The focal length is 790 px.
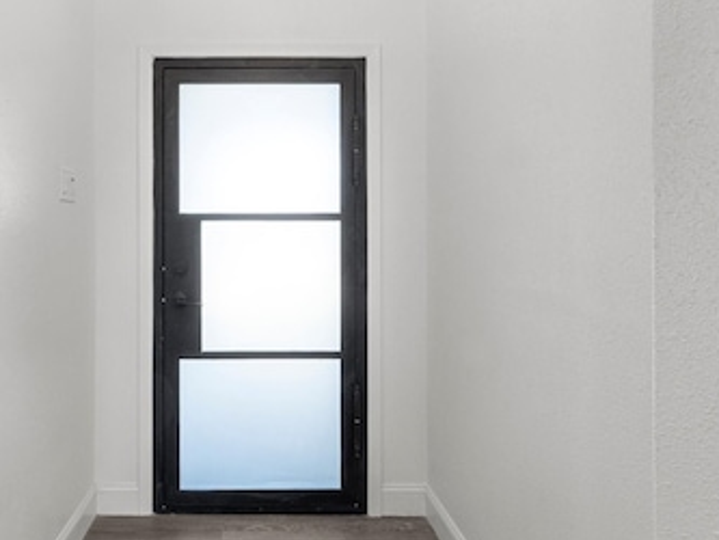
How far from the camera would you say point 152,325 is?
3406 mm

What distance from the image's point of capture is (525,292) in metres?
2.21

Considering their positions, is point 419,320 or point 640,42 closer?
point 640,42

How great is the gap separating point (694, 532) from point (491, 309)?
5.38 feet

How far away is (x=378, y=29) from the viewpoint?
3502 mm

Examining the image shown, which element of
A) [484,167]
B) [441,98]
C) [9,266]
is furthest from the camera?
[441,98]

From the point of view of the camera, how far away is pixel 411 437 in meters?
3.58

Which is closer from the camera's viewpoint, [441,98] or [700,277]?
[700,277]

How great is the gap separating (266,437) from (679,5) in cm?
291

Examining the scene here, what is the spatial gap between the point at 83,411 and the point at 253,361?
772 mm

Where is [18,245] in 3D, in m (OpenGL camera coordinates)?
(-0.99, 0.07, -2.19)

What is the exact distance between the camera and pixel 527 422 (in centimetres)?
220

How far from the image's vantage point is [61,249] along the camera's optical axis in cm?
272

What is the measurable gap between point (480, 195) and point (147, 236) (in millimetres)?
1510

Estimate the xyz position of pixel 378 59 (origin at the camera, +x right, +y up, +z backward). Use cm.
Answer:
(8, 93, -350)

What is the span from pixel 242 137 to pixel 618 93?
2.13 metres

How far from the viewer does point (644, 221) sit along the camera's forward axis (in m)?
1.53

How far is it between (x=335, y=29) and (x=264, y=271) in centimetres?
112

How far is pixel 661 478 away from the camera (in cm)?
99

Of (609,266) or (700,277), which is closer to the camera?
(700,277)

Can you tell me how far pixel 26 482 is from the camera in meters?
2.33

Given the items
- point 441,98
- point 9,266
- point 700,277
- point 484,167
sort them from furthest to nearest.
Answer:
point 441,98 → point 484,167 → point 9,266 → point 700,277

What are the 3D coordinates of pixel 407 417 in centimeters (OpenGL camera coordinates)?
(20, -65, -357)
